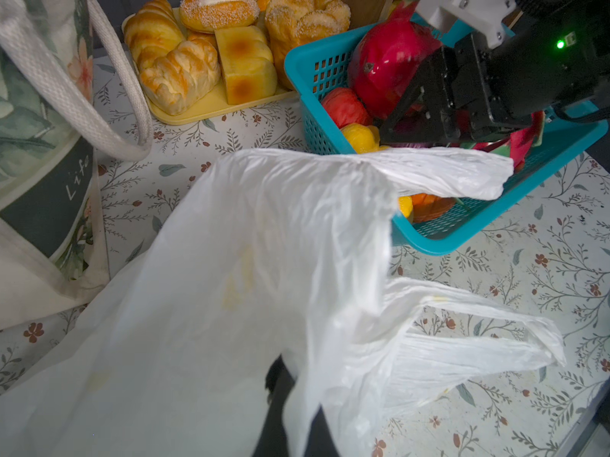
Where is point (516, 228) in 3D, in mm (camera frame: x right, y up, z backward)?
(309, 0, -390)

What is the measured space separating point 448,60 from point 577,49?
7.3 cm

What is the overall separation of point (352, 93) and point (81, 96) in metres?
0.26

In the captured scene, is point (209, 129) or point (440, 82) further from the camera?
point (209, 129)

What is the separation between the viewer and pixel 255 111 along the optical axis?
1.260 feet

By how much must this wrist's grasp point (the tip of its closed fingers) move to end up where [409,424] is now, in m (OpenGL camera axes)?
(0.112, -0.139, -0.175)

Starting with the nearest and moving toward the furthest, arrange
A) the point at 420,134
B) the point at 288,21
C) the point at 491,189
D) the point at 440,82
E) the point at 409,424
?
the point at 491,189 → the point at 440,82 → the point at 420,134 → the point at 409,424 → the point at 288,21

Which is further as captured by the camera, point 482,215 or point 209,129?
point 209,129

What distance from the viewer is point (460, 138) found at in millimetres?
223

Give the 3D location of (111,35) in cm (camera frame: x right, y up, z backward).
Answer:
(-18.5, 17.3, -23.6)

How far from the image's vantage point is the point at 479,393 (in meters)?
0.29

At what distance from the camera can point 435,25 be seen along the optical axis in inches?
9.09

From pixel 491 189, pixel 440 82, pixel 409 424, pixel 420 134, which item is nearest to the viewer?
pixel 491 189

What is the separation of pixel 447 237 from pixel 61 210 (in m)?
0.32

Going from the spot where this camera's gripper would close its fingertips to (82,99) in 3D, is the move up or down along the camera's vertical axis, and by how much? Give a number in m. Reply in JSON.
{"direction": "up", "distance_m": 0.122}

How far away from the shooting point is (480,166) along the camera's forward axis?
0.599ft

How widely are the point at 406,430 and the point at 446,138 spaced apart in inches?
10.53

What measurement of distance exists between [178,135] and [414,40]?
0.30 m

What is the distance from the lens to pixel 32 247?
17.5 centimetres

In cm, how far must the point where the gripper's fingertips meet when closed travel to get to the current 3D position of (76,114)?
17.8

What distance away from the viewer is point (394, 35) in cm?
26.3

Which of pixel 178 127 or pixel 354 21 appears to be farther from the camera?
pixel 354 21

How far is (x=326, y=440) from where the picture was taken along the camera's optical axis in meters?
0.06

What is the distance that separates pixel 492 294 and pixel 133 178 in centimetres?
47.8

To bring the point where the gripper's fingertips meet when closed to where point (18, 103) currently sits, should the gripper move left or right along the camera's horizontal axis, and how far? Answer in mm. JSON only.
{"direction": "left", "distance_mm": 160}

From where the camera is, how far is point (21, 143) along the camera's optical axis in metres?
0.15

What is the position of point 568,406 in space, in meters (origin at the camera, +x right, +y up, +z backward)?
(0.302, -0.192, -0.308)
